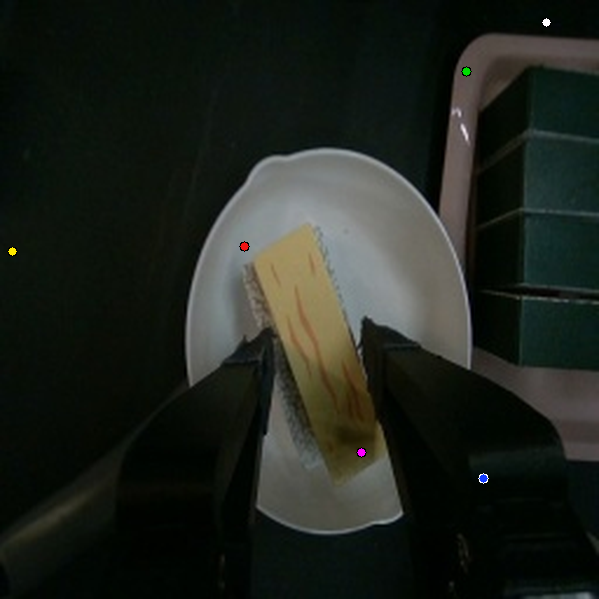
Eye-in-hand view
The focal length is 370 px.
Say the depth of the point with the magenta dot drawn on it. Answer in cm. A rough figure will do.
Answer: I'd say 14cm.
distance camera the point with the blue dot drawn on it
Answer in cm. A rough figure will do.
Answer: I'd say 7cm.
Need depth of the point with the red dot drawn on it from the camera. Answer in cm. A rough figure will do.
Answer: It's roughly 16cm from the lens.
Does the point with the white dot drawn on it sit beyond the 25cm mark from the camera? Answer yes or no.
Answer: No
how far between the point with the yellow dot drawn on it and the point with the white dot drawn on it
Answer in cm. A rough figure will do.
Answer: Around 27cm, point to point.
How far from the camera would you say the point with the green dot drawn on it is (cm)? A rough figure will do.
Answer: It's about 17cm away.
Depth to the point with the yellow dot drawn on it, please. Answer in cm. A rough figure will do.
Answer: About 17cm.
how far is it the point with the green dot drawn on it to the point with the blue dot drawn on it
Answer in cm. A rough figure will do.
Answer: Around 15cm.
